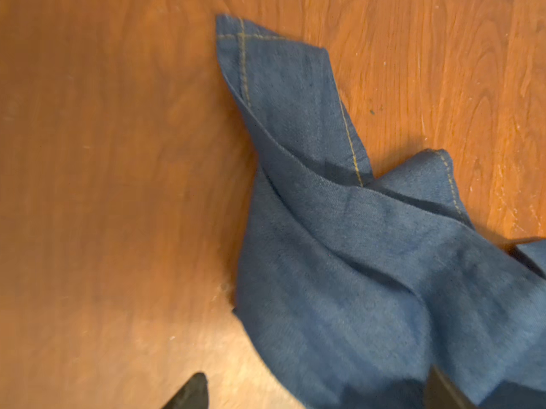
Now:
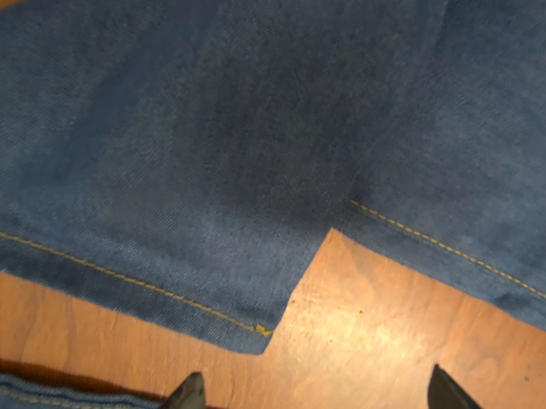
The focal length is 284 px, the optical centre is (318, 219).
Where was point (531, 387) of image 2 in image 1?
[381, 124]
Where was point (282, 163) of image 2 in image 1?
out of view
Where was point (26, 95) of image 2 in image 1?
out of view
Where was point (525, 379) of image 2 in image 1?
[375, 114]
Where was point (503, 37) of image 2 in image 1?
out of view
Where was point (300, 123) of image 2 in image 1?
out of view
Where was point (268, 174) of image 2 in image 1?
out of view
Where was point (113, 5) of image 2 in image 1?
out of view
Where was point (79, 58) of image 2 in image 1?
out of view
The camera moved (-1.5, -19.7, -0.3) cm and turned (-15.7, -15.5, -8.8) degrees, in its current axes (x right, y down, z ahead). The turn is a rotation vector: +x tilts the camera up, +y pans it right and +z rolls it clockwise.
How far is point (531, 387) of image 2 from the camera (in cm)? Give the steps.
Same point in image 1: (381, 124)
Lens distortion: small, but non-square pixels can throw off triangulation
Depth by eye ≈ 16.6 cm
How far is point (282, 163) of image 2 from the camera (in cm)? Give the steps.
Same point in image 1: out of view, so can't triangulate
Depth by eye ≈ 12.0 cm
